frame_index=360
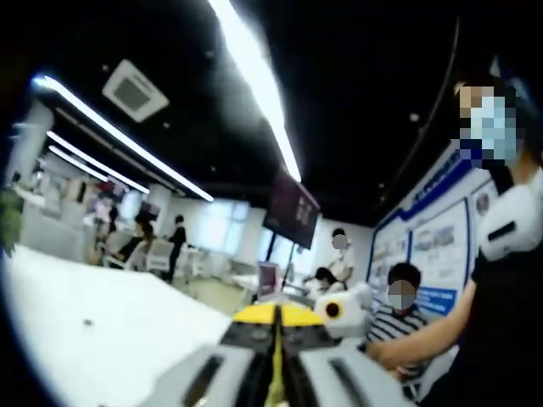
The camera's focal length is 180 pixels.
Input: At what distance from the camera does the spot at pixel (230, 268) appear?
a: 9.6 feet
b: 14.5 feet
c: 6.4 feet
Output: b
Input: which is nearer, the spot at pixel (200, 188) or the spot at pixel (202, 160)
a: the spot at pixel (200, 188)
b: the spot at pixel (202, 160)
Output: b
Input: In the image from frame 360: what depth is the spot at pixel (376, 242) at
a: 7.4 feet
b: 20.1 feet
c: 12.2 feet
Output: c
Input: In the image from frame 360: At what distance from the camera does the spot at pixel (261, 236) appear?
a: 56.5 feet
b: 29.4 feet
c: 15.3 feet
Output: c
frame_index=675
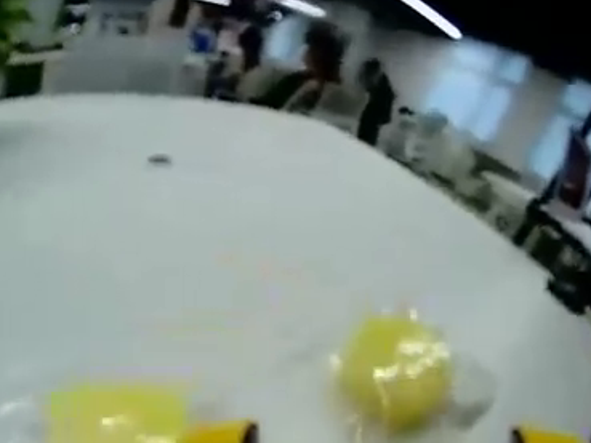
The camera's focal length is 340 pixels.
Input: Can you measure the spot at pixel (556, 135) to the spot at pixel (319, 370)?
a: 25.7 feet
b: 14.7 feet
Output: b
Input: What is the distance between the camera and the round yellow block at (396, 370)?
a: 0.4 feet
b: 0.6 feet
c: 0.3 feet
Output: b
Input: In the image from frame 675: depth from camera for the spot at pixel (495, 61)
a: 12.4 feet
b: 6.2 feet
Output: a
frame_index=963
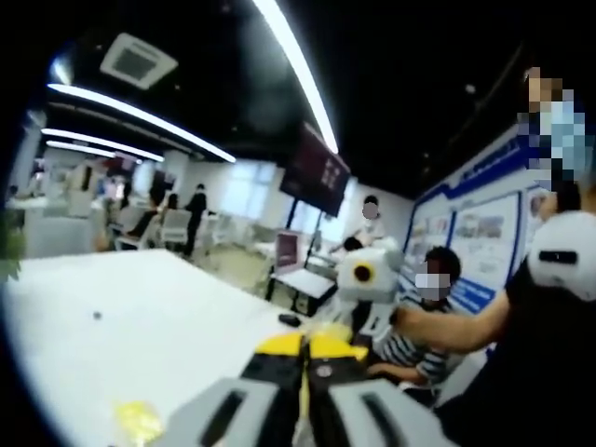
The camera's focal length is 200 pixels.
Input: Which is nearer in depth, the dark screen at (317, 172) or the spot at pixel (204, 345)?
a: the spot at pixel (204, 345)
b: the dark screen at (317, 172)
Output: a
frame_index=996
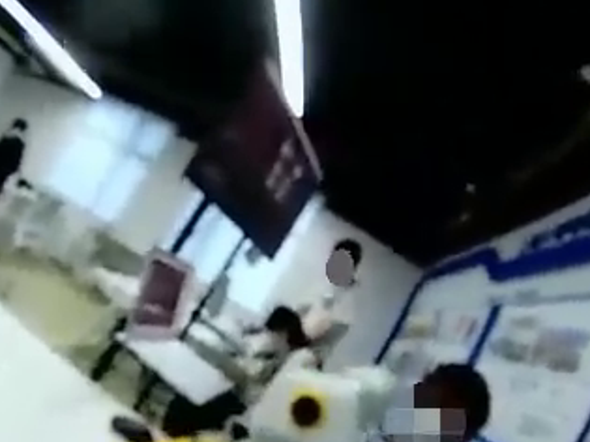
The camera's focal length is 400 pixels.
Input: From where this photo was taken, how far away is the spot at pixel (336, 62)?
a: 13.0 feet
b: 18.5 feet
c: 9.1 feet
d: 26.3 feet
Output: c
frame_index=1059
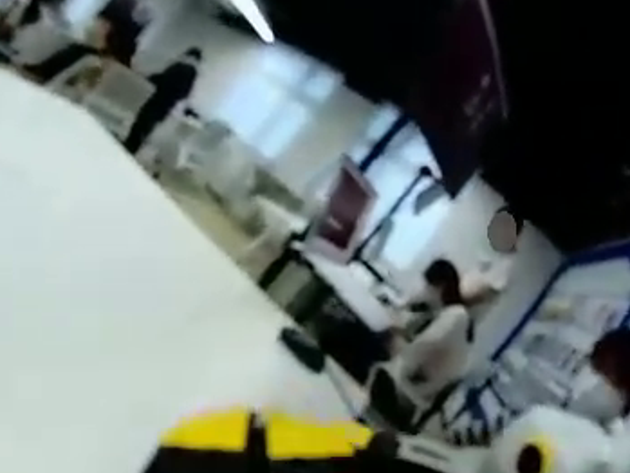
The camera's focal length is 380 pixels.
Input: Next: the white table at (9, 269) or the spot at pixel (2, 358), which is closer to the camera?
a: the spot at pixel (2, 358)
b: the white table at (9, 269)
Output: a
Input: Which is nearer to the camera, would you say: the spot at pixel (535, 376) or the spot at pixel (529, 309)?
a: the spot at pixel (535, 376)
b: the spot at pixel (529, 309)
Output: a
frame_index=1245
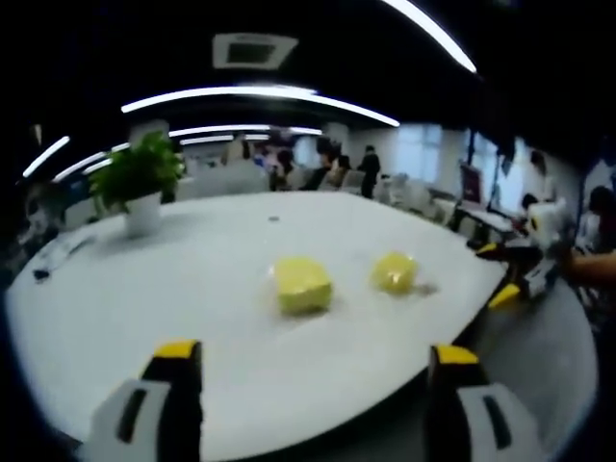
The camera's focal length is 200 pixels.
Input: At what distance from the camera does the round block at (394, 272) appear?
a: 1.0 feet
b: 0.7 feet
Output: a
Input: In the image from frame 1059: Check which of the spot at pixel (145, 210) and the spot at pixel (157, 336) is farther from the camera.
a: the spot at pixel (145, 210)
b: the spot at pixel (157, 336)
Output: a
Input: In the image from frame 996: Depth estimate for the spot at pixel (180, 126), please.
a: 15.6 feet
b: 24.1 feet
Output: a
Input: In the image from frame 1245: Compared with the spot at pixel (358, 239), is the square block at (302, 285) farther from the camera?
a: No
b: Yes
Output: a
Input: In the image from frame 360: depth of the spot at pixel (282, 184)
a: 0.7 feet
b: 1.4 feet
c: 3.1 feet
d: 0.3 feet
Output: c
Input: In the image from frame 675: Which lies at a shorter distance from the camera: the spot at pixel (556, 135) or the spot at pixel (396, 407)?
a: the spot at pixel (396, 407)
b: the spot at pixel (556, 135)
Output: a
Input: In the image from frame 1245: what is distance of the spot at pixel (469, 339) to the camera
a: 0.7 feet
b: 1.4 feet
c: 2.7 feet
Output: a
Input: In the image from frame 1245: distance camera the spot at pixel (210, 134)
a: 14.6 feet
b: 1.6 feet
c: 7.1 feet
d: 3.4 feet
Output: a
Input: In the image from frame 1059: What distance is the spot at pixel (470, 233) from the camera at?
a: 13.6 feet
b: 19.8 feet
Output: a
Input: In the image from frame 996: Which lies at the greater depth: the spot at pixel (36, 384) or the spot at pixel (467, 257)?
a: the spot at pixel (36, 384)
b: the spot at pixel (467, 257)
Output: b
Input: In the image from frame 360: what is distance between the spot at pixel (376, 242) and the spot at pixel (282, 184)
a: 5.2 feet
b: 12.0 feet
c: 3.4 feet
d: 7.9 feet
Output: b
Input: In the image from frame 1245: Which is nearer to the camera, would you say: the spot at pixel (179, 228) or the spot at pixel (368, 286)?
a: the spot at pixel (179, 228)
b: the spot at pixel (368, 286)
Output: b
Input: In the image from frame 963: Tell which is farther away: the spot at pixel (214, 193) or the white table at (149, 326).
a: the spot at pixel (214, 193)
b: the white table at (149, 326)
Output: a
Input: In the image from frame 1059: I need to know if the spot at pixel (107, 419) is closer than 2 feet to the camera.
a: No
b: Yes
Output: b
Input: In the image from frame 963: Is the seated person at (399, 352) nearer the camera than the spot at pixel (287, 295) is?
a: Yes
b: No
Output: a
